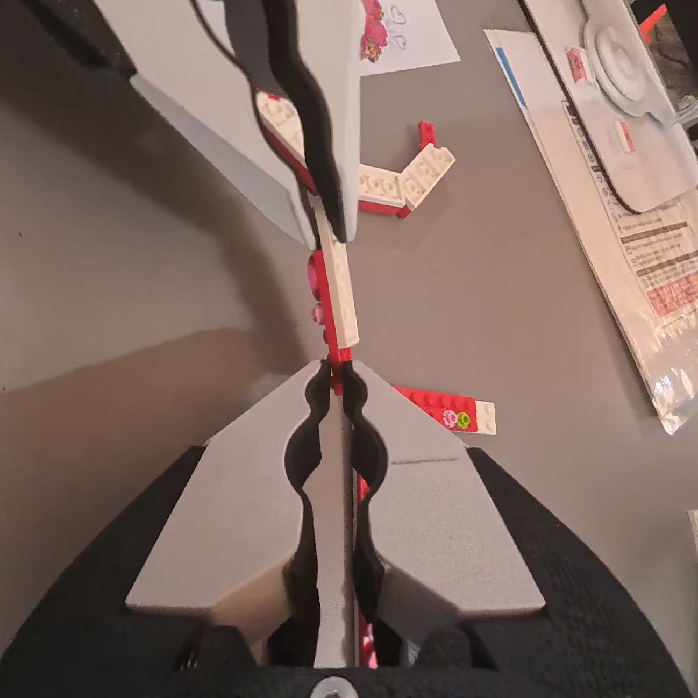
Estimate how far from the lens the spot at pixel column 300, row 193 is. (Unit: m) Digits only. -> 0.131
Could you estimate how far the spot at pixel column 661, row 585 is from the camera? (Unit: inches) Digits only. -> 9.6
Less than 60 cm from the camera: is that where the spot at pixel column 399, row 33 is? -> Yes
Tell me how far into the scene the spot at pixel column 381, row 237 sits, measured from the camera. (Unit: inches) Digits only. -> 8.6
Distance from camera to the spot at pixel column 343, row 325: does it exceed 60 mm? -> Yes
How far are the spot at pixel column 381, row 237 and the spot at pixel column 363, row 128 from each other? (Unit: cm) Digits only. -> 5.9
